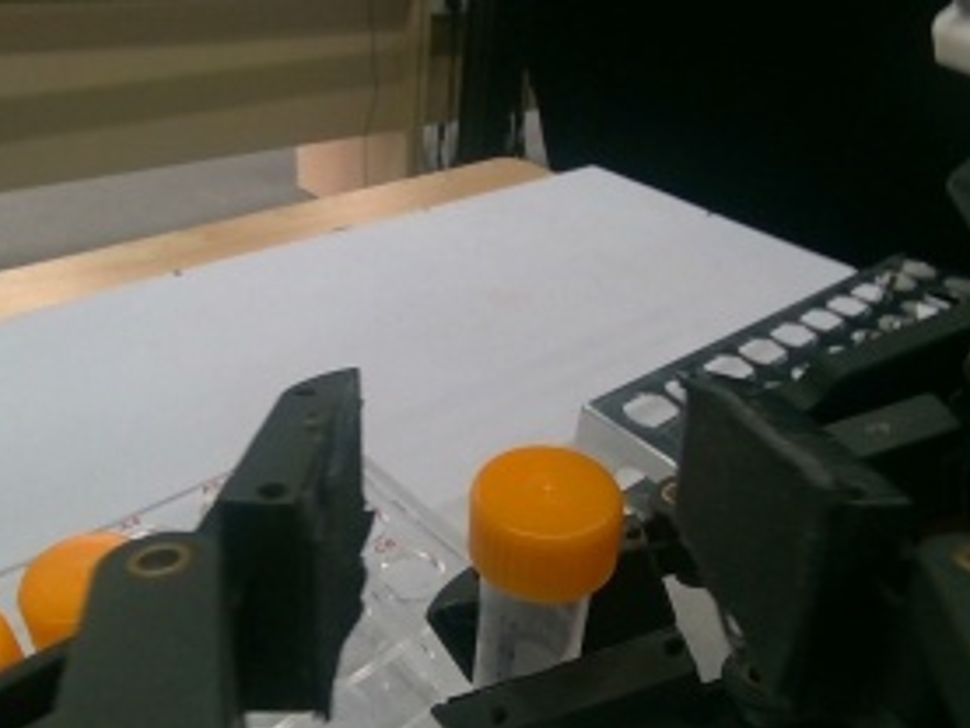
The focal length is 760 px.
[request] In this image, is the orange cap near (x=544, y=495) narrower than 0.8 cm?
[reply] no
